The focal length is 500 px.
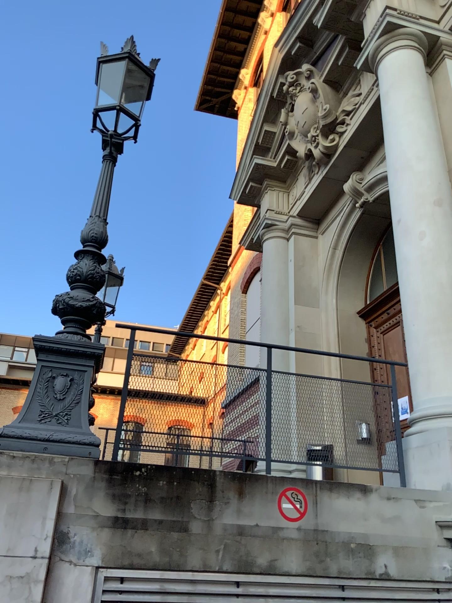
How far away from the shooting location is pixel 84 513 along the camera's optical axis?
2.76 m

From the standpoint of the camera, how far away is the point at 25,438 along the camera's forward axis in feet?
9.55

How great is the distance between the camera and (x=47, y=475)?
2.74 m

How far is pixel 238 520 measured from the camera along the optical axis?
296cm

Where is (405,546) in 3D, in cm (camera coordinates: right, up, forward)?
(114, -160, 316)

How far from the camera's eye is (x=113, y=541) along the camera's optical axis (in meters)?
2.75

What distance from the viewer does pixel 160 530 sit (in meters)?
2.84

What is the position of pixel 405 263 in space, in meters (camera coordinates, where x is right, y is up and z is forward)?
(1.68, 0.29, 4.65)

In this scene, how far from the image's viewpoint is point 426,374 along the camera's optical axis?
4.07 metres

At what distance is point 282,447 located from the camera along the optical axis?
3.65m

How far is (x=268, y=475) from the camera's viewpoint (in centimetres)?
320

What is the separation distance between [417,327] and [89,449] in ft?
9.54

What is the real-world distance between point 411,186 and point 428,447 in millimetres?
2504

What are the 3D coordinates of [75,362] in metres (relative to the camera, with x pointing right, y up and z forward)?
(-0.99, -0.45, 3.30)

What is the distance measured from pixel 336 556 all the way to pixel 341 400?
1.16 metres

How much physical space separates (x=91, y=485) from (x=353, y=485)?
1.68 meters

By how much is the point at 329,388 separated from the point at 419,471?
903 millimetres
